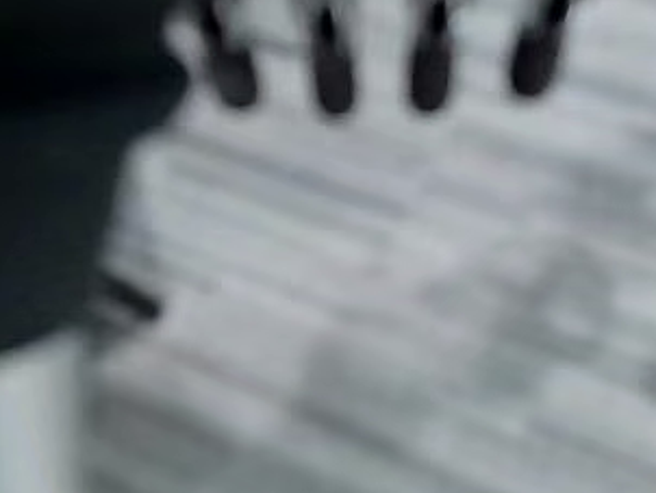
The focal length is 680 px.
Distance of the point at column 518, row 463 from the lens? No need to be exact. 553 mm
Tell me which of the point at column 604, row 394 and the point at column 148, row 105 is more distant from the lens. the point at column 604, row 394
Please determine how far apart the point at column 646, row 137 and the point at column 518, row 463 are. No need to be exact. 337 mm
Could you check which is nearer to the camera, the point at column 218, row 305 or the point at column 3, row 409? the point at column 3, row 409
